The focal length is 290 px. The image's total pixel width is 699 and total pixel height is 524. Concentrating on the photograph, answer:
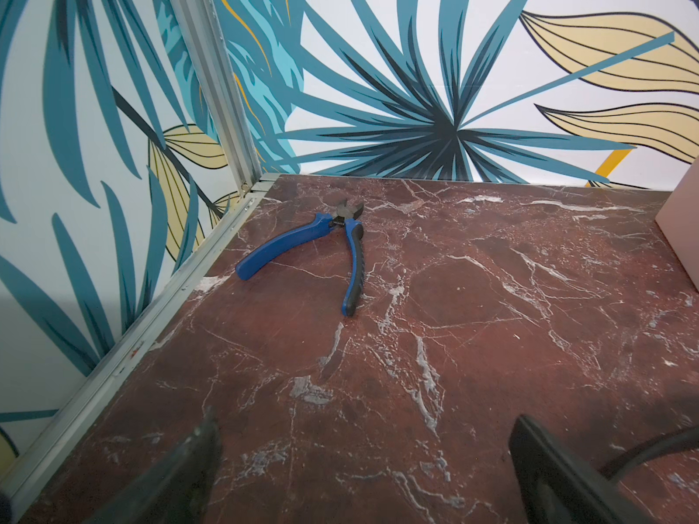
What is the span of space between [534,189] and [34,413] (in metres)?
0.542

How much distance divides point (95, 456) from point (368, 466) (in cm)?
17.2

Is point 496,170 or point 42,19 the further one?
point 496,170

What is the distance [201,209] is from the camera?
42.1 cm

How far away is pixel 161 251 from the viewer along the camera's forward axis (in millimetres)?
360

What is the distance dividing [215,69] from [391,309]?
0.370m

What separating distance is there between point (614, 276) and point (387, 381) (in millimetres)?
230

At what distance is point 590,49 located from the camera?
0.305m

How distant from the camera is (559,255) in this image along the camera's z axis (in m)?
0.278

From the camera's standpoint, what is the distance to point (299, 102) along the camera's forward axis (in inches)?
16.21

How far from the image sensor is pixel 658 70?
30.2cm

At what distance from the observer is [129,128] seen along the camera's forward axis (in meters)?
0.312

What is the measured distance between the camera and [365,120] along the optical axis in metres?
0.406

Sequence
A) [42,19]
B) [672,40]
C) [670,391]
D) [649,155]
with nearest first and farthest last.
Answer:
[670,391]
[42,19]
[672,40]
[649,155]

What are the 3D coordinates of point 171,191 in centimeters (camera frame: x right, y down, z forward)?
(-21.4, -8.1, 36.9)

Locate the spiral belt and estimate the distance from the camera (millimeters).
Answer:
(696, 435), 161 millimeters

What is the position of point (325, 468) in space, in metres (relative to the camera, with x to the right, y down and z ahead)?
(-0.014, 0.115, 0.175)

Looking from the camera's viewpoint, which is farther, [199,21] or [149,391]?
[199,21]
